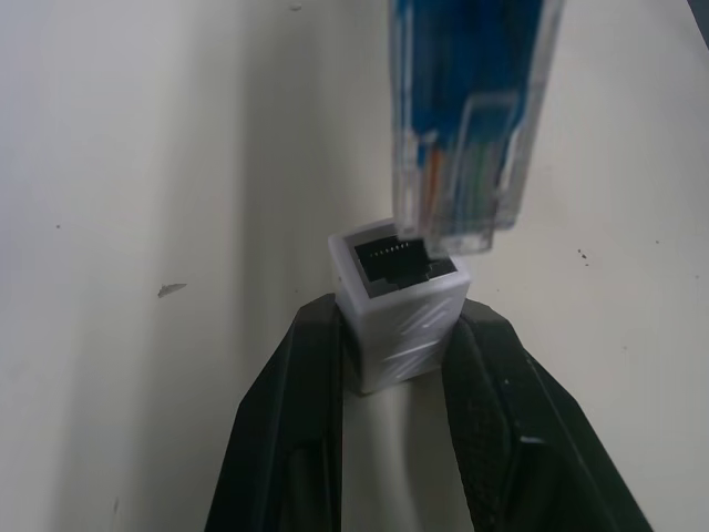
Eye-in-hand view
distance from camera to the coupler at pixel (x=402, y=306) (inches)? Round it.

3 in

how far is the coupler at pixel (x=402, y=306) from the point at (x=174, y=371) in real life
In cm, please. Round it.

6 cm

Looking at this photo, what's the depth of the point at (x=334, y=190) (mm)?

124 mm

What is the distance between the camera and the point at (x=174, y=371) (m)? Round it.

0.10 m

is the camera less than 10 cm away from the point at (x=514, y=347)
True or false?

True

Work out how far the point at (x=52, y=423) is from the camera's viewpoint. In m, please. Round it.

0.09 m

